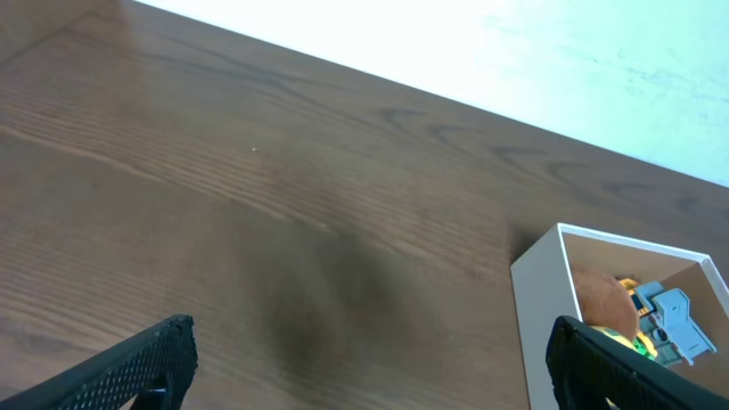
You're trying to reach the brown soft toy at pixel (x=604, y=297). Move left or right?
right

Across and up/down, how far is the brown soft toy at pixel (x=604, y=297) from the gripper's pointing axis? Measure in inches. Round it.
9 inches to the right; 7 inches down

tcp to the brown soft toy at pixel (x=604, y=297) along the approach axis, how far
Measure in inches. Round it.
about 8 inches

